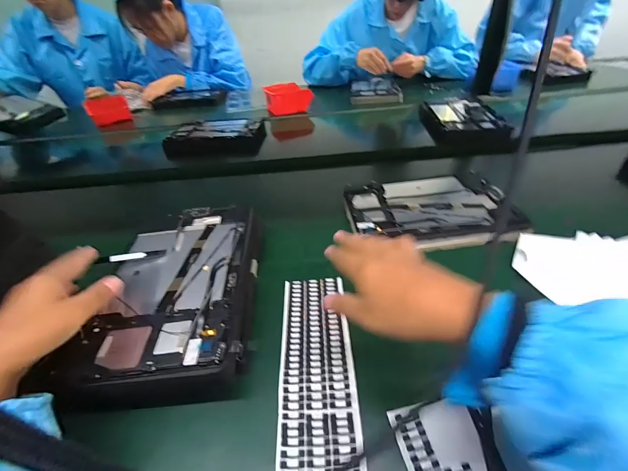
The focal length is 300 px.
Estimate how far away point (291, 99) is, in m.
0.881
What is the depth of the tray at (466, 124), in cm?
75.6
